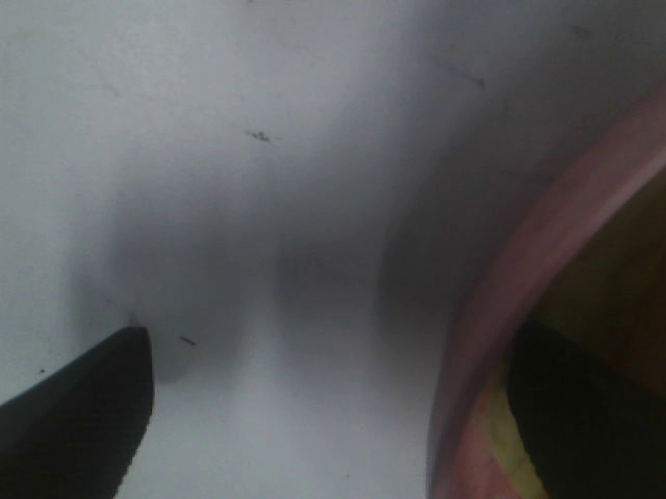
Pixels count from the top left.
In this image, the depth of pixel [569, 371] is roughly 10 cm.
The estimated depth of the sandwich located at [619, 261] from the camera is 11 cm.
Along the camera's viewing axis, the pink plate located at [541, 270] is 11 cm out.
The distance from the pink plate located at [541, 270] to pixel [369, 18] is 6 cm.
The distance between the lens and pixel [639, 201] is 11 cm.
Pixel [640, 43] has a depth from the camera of 10 cm.
